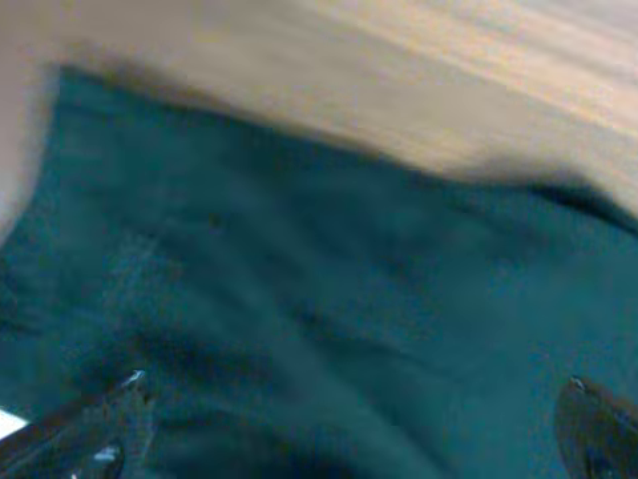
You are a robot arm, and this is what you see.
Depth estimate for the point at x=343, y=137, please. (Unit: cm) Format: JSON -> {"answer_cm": 29.3}
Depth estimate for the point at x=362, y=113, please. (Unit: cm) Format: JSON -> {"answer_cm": 29.1}
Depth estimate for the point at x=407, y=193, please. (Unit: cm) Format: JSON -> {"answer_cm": 29.3}
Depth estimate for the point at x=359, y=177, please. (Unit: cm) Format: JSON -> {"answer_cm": 29.4}
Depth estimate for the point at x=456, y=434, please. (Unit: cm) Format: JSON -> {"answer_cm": 29.0}
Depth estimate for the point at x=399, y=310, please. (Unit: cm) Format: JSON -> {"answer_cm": 29.5}
